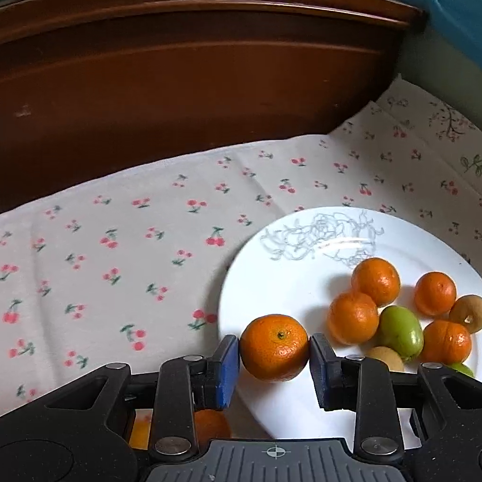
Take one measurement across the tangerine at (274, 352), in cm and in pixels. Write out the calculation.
Real size ≈ 2.9 cm
Edge pixels: (274, 314), (274, 381)
Apparent size = 381 - 314 = 67 px
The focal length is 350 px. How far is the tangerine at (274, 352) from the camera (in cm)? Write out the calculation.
Depth = focal length · real size / apparent size = 350 · 2.9 / 67 = 15.1 cm
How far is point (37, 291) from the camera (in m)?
0.198
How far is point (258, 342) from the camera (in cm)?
14.2
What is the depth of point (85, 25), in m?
0.203
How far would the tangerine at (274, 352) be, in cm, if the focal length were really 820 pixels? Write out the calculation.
Depth = focal length · real size / apparent size = 820 · 2.9 / 67 = 35.5 cm
